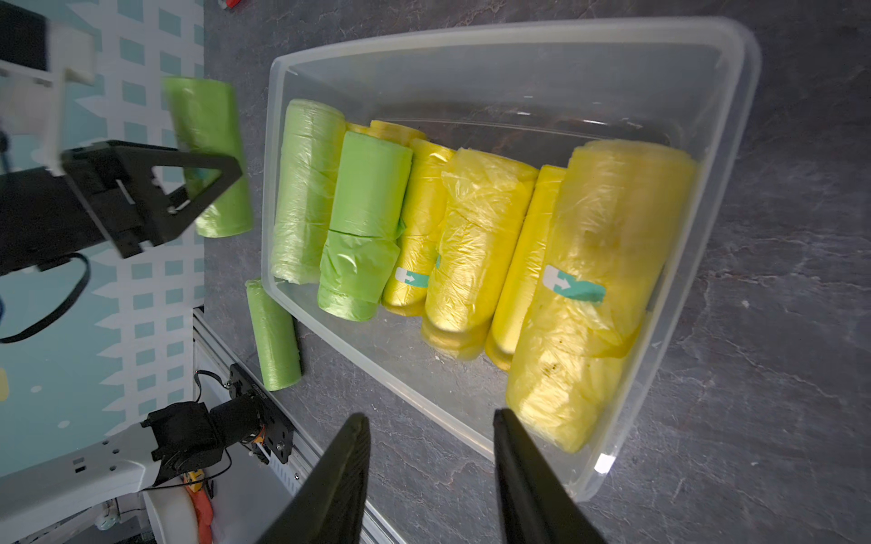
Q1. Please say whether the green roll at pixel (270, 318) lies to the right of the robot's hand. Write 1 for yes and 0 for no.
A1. 0

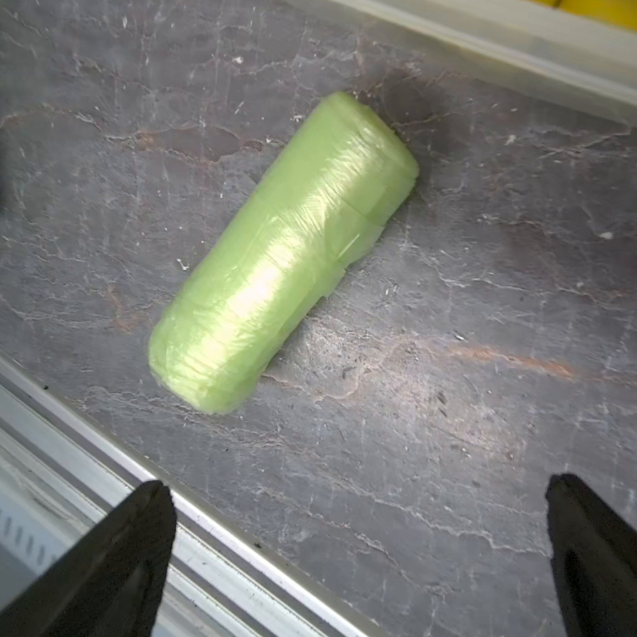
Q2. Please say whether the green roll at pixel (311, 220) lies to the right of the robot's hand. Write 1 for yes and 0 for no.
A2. 0

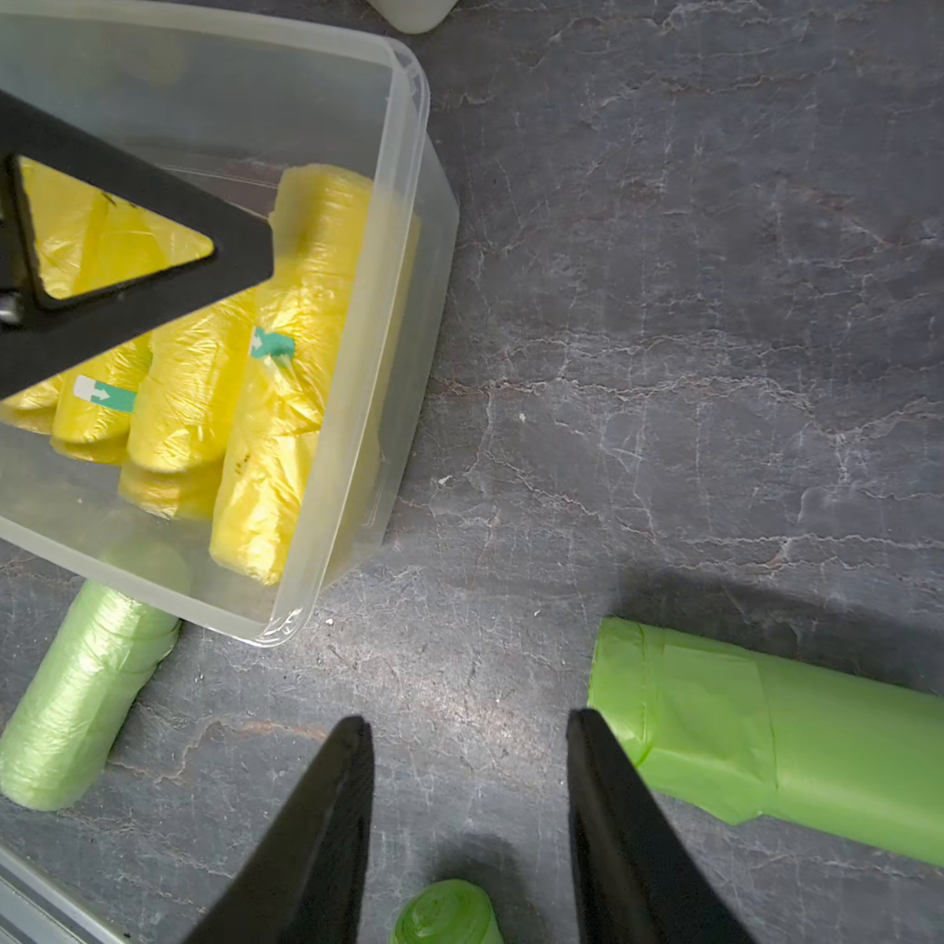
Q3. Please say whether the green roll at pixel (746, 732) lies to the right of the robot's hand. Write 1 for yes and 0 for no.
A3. 1

